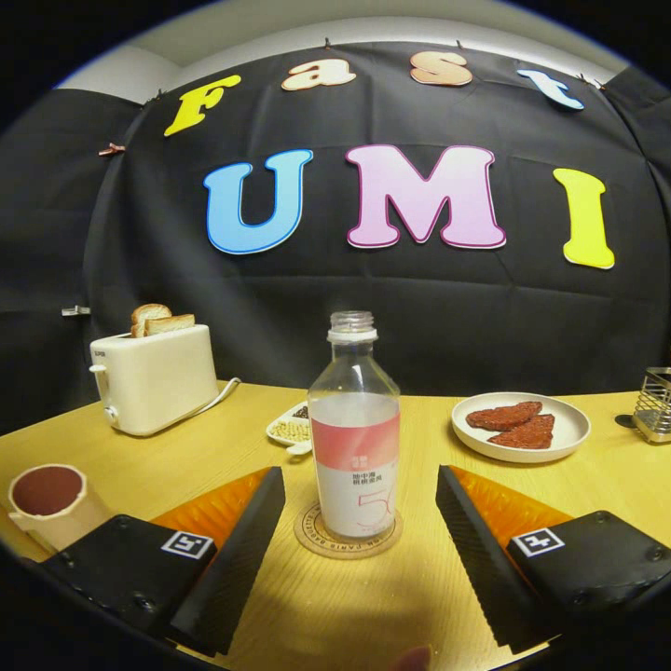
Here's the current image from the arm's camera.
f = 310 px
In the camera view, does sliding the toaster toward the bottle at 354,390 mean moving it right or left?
Right

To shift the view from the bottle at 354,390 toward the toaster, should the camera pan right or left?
Left

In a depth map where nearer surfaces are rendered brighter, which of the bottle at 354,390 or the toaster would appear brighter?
The bottle

